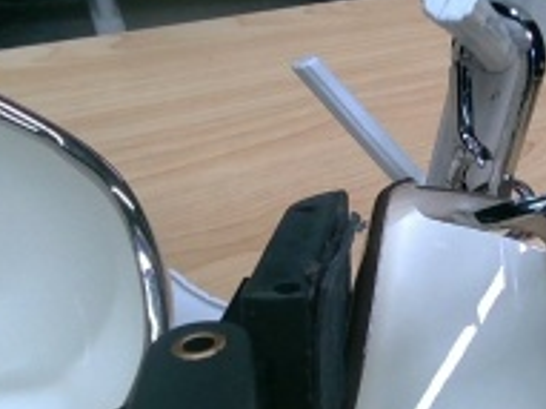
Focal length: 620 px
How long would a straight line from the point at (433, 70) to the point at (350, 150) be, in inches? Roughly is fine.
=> 4 inches
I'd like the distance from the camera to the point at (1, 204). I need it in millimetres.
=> 183 millimetres
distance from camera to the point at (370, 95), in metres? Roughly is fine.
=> 0.34 metres
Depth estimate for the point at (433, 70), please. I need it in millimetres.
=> 362 millimetres
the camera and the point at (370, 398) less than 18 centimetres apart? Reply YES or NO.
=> YES
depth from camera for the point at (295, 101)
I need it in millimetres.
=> 339 millimetres
